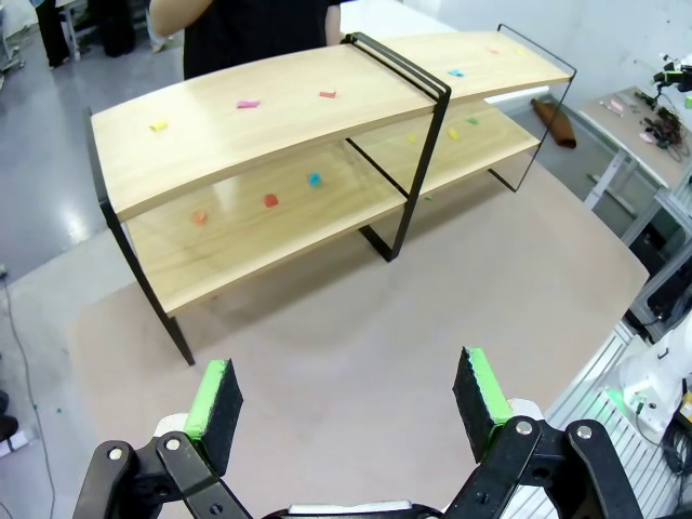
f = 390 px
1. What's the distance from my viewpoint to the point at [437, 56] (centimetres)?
55.1 cm
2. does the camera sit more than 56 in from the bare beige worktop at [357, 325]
No
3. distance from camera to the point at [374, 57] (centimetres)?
50.6 cm
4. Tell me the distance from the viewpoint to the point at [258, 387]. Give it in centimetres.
56.8 cm
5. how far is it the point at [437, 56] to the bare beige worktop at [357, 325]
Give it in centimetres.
46.0 cm
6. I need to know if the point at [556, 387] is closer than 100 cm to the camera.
Yes
